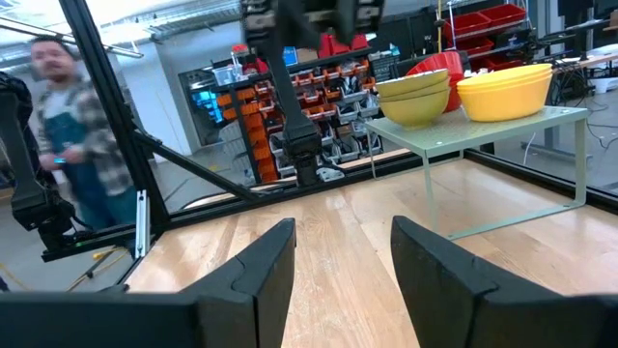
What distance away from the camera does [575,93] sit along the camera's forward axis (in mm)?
3134

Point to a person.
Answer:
(58, 127)

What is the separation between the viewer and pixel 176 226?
2.379 feet

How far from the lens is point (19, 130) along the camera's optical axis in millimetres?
654

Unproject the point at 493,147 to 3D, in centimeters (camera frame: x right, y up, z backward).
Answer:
(43.8, 6.7, -73.9)

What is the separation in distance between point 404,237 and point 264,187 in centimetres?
73.0

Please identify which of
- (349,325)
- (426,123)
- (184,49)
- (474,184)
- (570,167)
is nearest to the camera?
(349,325)

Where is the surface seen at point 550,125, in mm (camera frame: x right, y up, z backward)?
(308, 64, -395)

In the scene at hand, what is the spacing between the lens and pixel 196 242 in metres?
0.629

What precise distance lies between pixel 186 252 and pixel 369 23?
500 mm

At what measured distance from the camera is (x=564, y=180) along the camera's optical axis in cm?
47.2

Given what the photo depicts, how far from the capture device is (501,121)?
42.7 cm

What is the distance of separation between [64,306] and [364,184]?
70.2 cm

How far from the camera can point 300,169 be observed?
28.96 inches

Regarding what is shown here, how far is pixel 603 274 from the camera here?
314mm

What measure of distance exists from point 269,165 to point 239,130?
40.3 cm

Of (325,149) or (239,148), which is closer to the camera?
(325,149)

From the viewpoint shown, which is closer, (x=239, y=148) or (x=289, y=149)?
(x=289, y=149)
